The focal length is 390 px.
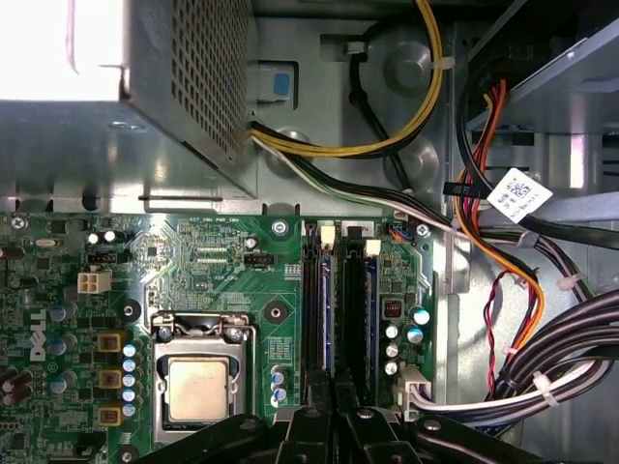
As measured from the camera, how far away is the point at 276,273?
7.65 inches

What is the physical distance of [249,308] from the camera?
0.19 m

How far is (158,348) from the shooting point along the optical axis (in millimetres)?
188

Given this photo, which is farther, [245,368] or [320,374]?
[245,368]

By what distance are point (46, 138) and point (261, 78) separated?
0.15 meters

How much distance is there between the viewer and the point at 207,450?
8.9 centimetres

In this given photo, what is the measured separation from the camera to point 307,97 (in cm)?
20.5

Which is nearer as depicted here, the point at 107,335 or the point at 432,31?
the point at 432,31

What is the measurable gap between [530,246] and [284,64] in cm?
15.2

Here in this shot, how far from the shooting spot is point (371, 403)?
0.18 meters

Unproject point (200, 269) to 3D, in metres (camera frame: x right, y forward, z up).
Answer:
(-0.054, 0.194, -0.017)

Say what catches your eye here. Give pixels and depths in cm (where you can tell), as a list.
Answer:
- chip socket [198,383]: 18.8 cm
- green board [223,280]: 19.4 cm
- blue ram [328,309]

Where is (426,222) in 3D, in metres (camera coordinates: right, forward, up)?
(0.060, 0.193, 0.007)

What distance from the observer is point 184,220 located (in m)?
0.20

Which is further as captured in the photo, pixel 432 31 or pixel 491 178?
pixel 491 178

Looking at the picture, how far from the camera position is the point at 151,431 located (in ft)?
0.63

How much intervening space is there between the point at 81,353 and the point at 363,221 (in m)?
0.16

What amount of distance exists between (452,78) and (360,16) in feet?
0.19
